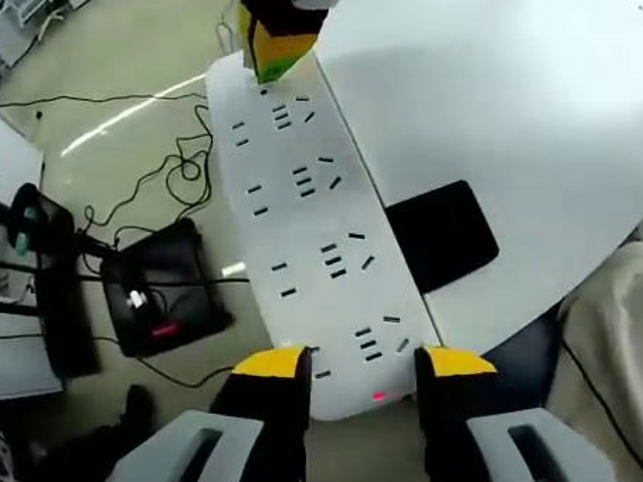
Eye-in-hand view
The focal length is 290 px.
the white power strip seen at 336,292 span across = 3 inches
